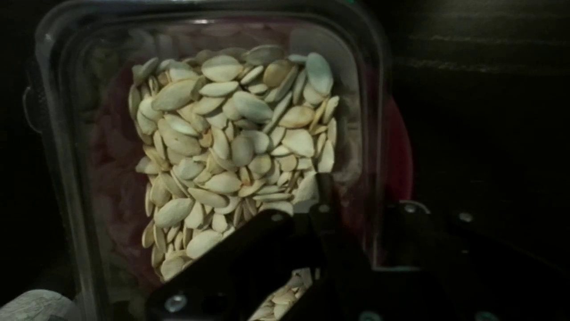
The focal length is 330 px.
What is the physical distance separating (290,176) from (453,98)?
0.104 metres

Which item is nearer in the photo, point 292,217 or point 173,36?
point 292,217

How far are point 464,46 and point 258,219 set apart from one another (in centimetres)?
14.8

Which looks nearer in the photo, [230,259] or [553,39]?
[230,259]

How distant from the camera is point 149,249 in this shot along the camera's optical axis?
7.28 inches

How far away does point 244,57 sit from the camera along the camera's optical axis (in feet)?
0.525

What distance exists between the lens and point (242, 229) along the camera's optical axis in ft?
0.370

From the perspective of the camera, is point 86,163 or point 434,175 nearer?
point 86,163

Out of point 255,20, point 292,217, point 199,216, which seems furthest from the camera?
point 199,216

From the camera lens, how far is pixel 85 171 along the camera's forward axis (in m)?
0.151

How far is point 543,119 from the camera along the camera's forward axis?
185mm

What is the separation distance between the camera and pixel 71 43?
0.131 meters

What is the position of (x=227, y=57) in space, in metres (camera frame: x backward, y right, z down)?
(-0.160, -0.029, -0.051)

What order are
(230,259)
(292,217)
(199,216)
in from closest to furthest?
(230,259) < (292,217) < (199,216)

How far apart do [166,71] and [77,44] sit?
0.039 metres

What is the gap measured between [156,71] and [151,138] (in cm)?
3.5

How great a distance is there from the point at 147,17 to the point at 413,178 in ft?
0.541

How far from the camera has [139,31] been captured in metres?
0.149

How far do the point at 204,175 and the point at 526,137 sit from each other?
0.184m

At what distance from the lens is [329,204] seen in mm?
132

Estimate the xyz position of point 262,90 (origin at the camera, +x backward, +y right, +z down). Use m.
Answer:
(-0.161, -0.012, -0.035)

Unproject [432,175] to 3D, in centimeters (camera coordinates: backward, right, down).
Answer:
(-19.7, 8.8, 0.8)

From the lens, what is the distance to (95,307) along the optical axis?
170 millimetres
